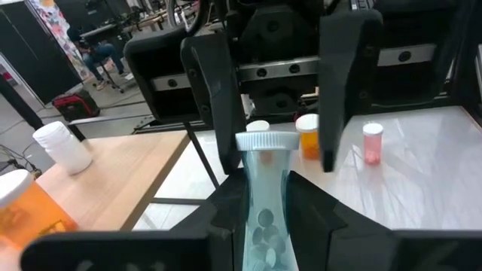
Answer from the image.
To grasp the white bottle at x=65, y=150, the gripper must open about 3.5 centimetres.
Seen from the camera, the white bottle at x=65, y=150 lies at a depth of 28.6 centimetres.
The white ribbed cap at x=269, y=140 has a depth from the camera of 9.6 centimetres.
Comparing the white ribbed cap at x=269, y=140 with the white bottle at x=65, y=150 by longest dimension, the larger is the white bottle.
